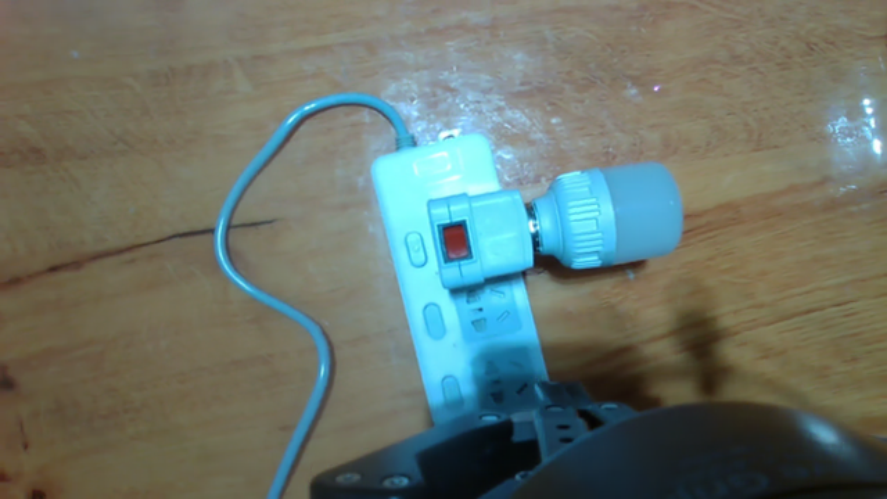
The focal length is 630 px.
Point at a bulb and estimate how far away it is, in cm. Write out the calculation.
Location: (604, 215)
Opposite edges: (529, 226), (680, 208)
Span in pixels = √((680 − 529)² + (226 − 208)²) = 152 px
Actual span ≈ 7.1 cm
Distance from the camera = focal length × actual span / span in pixels = 630 × 7.1 / 152 = 29.4 cm
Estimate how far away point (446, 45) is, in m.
0.386
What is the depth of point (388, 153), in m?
0.387
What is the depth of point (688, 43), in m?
0.382
